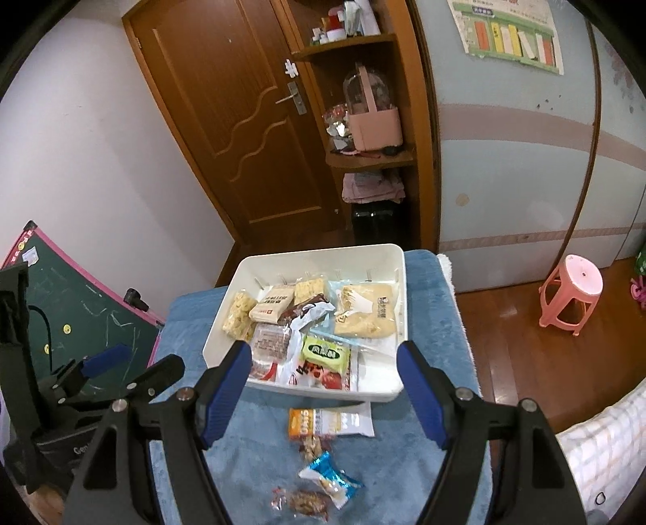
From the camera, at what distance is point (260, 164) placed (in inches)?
52.20

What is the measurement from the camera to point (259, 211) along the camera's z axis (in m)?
1.595

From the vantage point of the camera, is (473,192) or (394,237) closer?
(473,192)

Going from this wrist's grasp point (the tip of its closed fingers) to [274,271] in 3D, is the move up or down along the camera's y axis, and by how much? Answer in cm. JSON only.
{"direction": "up", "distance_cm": 5.0}

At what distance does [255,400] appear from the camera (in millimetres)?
371

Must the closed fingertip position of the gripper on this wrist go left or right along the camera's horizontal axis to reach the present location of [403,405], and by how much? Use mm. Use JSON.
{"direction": "right", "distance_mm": 113}

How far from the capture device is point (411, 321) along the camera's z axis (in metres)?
0.391

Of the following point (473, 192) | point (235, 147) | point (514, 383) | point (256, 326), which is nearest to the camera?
point (256, 326)

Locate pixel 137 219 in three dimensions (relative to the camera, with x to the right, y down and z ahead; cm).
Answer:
(-91.7, -28.7, 93.7)

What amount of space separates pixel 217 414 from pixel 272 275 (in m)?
0.446

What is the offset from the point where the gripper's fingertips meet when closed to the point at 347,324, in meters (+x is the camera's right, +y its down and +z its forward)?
(0.036, 0.034, 0.243)

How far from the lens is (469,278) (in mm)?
1023

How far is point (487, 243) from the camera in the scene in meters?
0.850

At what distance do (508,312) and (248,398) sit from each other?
120.1 cm

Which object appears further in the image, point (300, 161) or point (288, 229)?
point (288, 229)

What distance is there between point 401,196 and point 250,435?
3.360 feet

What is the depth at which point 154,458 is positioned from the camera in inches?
12.41

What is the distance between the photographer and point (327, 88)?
94.3 cm

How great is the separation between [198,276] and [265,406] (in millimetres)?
1235

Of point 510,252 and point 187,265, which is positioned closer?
point 510,252

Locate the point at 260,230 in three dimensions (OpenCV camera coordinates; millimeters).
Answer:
(-459, -342, 1725)

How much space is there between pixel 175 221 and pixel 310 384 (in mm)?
1292

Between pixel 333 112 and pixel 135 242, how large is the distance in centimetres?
112.6

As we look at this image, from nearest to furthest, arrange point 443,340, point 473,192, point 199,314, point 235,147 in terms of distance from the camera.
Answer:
point 443,340
point 199,314
point 473,192
point 235,147

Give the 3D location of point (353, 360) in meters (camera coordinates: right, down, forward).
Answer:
(0.046, 0.127, 0.364)

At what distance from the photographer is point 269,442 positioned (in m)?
0.318

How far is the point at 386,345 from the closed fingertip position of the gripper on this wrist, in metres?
0.267
